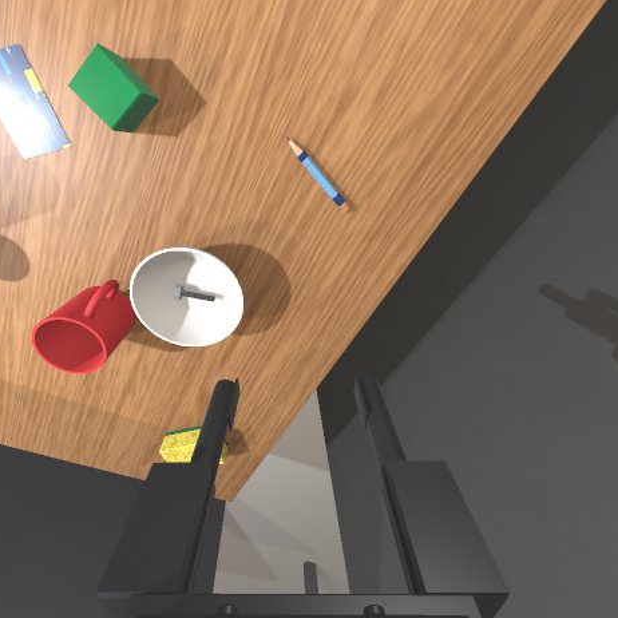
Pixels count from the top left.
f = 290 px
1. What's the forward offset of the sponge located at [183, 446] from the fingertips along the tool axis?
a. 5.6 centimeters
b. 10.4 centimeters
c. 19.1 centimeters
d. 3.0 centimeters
c
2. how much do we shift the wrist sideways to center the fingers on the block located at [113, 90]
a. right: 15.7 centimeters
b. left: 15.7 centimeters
b
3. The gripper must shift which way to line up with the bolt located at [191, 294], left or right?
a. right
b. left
b
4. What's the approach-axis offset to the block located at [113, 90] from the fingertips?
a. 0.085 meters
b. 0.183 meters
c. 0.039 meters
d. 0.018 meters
b
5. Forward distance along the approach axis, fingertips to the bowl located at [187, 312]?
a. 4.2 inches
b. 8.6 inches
b
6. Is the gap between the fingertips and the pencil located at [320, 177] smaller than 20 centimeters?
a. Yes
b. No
b
